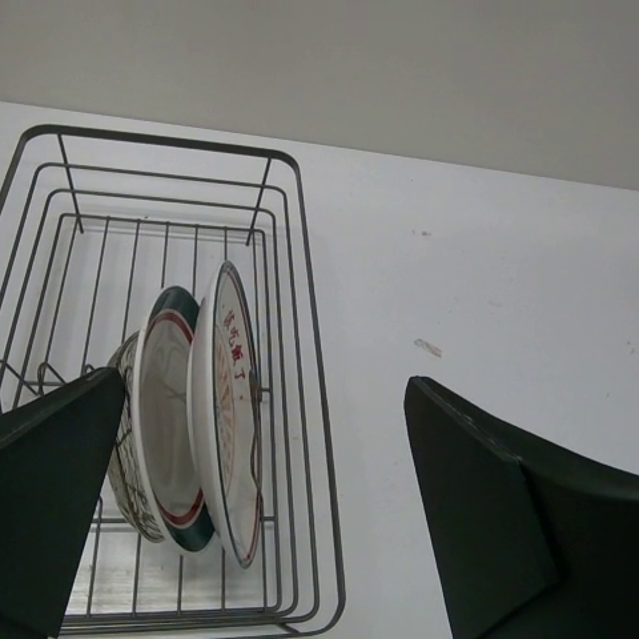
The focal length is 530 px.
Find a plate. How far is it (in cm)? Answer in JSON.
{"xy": [230, 418], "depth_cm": 38.8}
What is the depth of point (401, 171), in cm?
70.1
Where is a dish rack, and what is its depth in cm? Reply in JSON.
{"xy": [88, 233], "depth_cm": 54.2}
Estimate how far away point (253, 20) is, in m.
0.559
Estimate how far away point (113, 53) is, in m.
0.588
